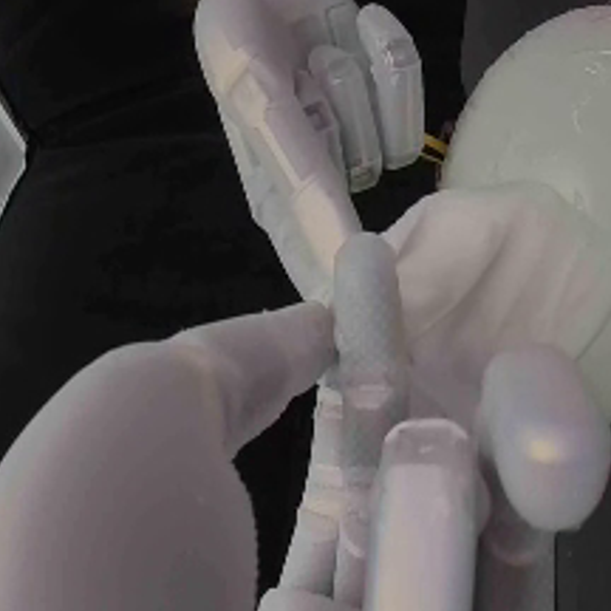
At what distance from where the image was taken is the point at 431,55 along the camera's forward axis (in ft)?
3.571

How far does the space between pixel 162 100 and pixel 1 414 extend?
3.224 feet

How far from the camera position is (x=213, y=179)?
42.64 inches

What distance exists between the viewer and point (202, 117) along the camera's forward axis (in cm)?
122.4

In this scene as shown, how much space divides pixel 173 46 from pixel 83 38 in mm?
368

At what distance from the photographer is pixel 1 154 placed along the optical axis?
1.335m

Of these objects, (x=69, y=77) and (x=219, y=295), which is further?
(x=69, y=77)

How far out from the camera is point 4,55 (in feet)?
4.061

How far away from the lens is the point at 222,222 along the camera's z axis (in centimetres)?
99.1

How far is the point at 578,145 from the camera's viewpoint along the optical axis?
0.115 m

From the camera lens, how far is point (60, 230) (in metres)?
1.123

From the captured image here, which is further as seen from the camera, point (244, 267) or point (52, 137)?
point (52, 137)

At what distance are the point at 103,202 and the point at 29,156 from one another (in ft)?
2.427

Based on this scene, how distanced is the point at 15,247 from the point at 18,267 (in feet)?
0.362

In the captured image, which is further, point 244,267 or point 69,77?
point 69,77

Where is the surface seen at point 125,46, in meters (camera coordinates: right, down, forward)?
(-0.595, -0.762, 1.198)

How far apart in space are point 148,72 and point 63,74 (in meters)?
0.402

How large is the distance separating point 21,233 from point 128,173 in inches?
17.97

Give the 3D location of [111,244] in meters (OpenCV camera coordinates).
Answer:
(-0.547, -0.159, 1.031)

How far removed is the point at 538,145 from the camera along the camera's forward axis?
0.126m

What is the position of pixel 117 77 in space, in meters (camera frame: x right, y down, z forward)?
(-0.661, -0.708, 1.273)
